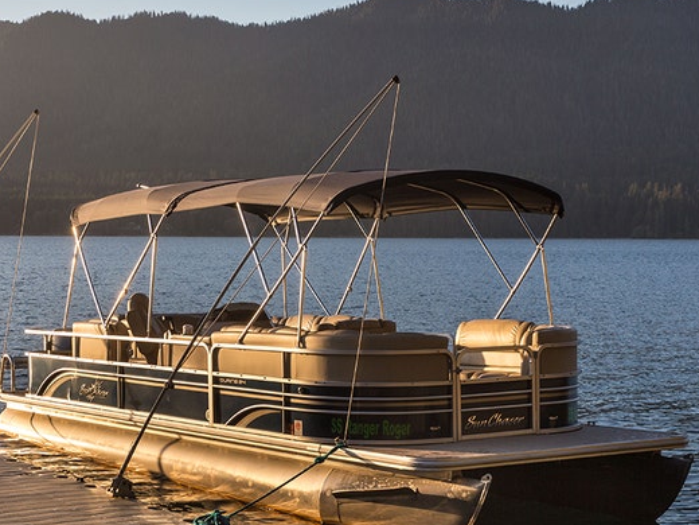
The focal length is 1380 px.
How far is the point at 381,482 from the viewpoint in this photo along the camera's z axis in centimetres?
1378

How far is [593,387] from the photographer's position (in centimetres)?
3118

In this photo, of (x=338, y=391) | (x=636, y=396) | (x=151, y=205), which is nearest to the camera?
(x=338, y=391)

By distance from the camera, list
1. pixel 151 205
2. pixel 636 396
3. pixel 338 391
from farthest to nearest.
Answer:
pixel 636 396
pixel 151 205
pixel 338 391

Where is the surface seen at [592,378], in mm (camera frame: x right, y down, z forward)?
(5714, 2751, 33048)

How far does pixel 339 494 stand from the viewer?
44.9ft

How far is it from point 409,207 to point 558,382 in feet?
9.80

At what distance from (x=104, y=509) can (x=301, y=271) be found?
3749 mm

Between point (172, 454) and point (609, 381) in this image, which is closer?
point (172, 454)

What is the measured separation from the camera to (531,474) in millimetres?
13836

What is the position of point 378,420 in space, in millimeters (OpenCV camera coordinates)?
(292, 1603, 14026)

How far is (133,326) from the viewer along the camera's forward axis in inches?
705

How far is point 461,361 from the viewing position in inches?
638

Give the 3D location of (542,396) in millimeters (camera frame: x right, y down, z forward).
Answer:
(2052, 1428, 14881)

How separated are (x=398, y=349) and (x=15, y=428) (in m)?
8.47

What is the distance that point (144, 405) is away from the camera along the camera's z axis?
17.3 m

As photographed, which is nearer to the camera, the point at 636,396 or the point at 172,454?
the point at 172,454

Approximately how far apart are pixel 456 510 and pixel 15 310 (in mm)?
52673

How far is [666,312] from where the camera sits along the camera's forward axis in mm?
63590

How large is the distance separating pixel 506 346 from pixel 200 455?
381cm

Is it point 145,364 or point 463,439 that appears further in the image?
point 145,364

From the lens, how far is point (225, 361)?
51.2 feet

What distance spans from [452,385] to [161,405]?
14.1 feet
